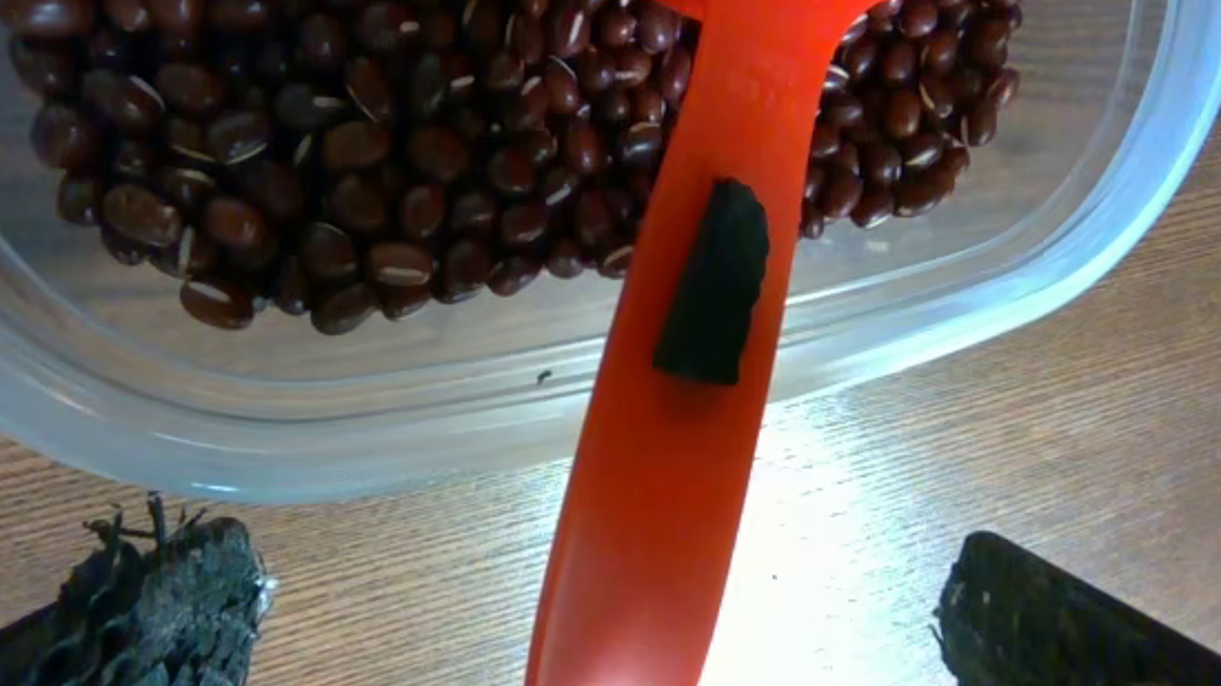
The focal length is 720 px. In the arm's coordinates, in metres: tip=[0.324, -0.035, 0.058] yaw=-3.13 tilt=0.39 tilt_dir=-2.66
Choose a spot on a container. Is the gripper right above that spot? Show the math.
Container: at (451, 376)
Spot straight below the gripper: (503, 385)
Offset right in the picture ≈ -0.011 m
Offset up in the picture ≈ 0.003 m
Picture right, in the arm's axes = (cos(yaw), sin(yaw)) = (cos(-3.13), sin(-3.13)) = (-1.000, -0.012)
Picture up, in the arm's axes = (-sin(yaw), cos(yaw)) = (0.012, -1.000)
Move = offset right × picture right + offset up × picture up = -0.011 × (-1.000, -0.012) + 0.003 × (0.012, -1.000) = (0.011, -0.003) m
Target = tip + move = (0.324, -0.035) + (0.011, -0.003) = (0.335, -0.038) m
Length of the move = √(0.011² + (-0.003)²) = 0.011 m
Lined up (within 0.02 m)? 0.011 < 0.02, so yes
